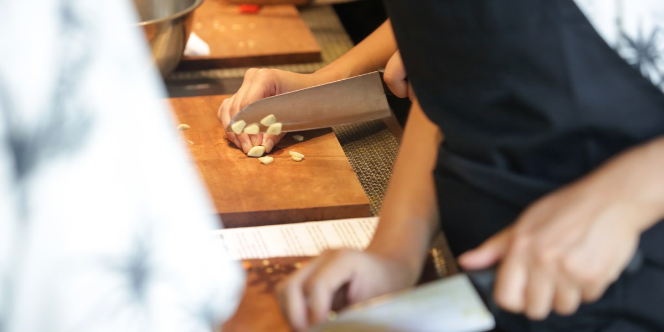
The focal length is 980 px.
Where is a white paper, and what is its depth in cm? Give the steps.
Position in the image: (297, 238)
Edges: (222, 243), (374, 230)
Apparent size = √((374 − 222)² + (243 − 230)²) = 153 px
Real size ≈ 16.8 cm
Distance = focal length × real size ÷ apparent size = 980 × 16.8 ÷ 153 = 107.6 cm
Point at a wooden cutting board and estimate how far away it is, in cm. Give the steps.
Position in the image: (275, 179)
Edges: (183, 137), (369, 211)
Apparent size = √((369 − 183)² + (211 − 137)²) = 200 px
Real size ≈ 23.7 cm
Distance = focal length × real size ÷ apparent size = 980 × 23.7 ÷ 200 = 116.1 cm
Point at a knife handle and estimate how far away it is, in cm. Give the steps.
Position in the image: (489, 279)
Edges: (476, 288), (642, 262)
Apparent size = √((642 − 476)² + (288 − 262)²) = 168 px
Real size ≈ 15.1 cm
Distance = focal length × real size ÷ apparent size = 980 × 15.1 ÷ 168 = 88.1 cm
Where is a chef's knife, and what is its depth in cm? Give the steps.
Position in the image: (321, 105)
Edges: (231, 119), (388, 90)
Apparent size = √((388 − 231)² + (119 − 90)²) = 160 px
Real size ≈ 20.6 cm
Distance = focal length × real size ÷ apparent size = 980 × 20.6 ÷ 160 = 126.2 cm
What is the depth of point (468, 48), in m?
0.88
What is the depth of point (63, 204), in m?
0.75
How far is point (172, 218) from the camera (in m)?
0.78
